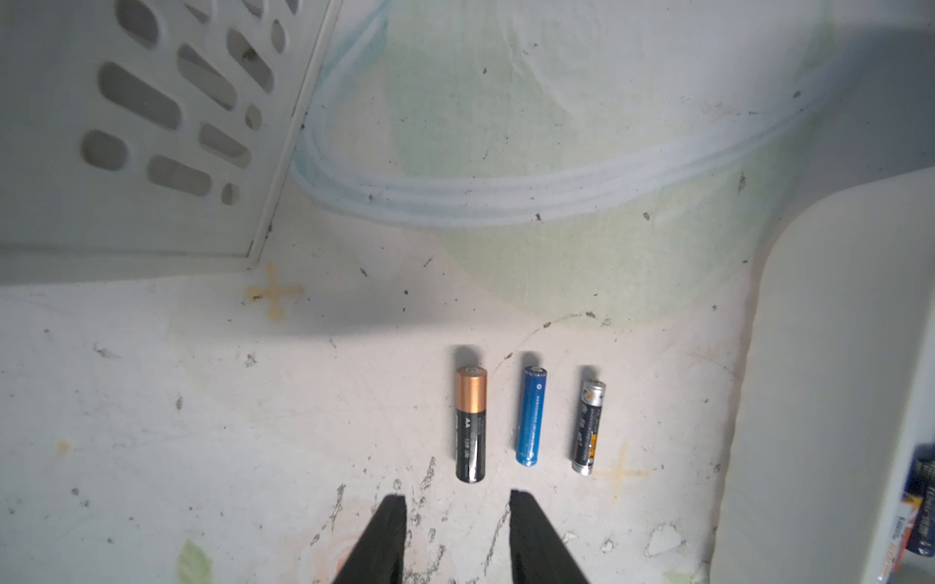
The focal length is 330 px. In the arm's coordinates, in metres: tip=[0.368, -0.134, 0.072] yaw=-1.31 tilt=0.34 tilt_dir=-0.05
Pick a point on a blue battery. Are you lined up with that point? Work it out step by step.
Blue battery: pixel (533, 374)
Going straight down, the gripper lands at: (445, 401)
Offset right in the picture ≈ 0.040 m
Offset up in the picture ≈ 0.015 m
Picture right, in the arm's axes = (cos(yaw), sin(yaw)) = (cos(-1.31), sin(-1.31)) = (0.258, -0.966)
Picture up, in the arm's axes = (-sin(yaw), cos(yaw)) = (0.966, 0.258)
Move = offset right · picture right + offset up · picture up = 0.040 · (0.258, -0.966) + 0.015 · (0.966, 0.258) = (0.025, -0.035) m
New position = tip + move = (0.368, -0.134) + (0.025, -0.035) = (0.393, -0.169) m
Distance to move = √(0.025² + (-0.035)²) = 0.043 m
Lined up (within 0.02 m)? 0.043 ≥ 0.02, so no
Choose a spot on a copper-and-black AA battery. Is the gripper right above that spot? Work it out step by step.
Copper-and-black AA battery: pixel (472, 375)
Going straight down, the gripper lands at: (445, 401)
Offset right in the picture ≈ 0.011 m
Offset up in the picture ≈ 0.016 m
Picture right, in the arm's axes = (cos(yaw), sin(yaw)) = (cos(-1.31), sin(-1.31)) = (0.258, -0.966)
Picture up, in the arm's axes = (-sin(yaw), cos(yaw)) = (0.966, 0.258)
Move = offset right · picture right + offset up · picture up = 0.011 · (0.258, -0.966) + 0.016 · (0.966, 0.258) = (0.018, -0.006) m
New position = tip + move = (0.368, -0.134) + (0.018, -0.006) = (0.386, -0.140) m
Distance to move = √(0.018² + (-0.006)²) = 0.019 m
Lined up (within 0.02 m)? 0.019 < 0.02, so yes
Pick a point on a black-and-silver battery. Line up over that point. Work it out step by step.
Black-and-silver battery: pixel (592, 388)
Going straight down, the gripper lands at: (445, 401)
Offset right in the picture ≈ 0.068 m
Offset up in the picture ≈ 0.008 m
Picture right, in the arm's axes = (cos(yaw), sin(yaw)) = (cos(-1.31), sin(-1.31)) = (0.258, -0.966)
Picture up, in the arm's axes = (-sin(yaw), cos(yaw)) = (0.966, 0.258)
Move = offset right · picture right + offset up · picture up = 0.068 · (0.258, -0.966) + 0.008 · (0.966, 0.258) = (0.025, -0.064) m
New position = tip + move = (0.368, -0.134) + (0.025, -0.064) = (0.393, -0.198) m
Distance to move = √(0.025² + (-0.064)²) = 0.069 m
Already lined up (within 0.02 m)? 0.069 ≥ 0.02, so no
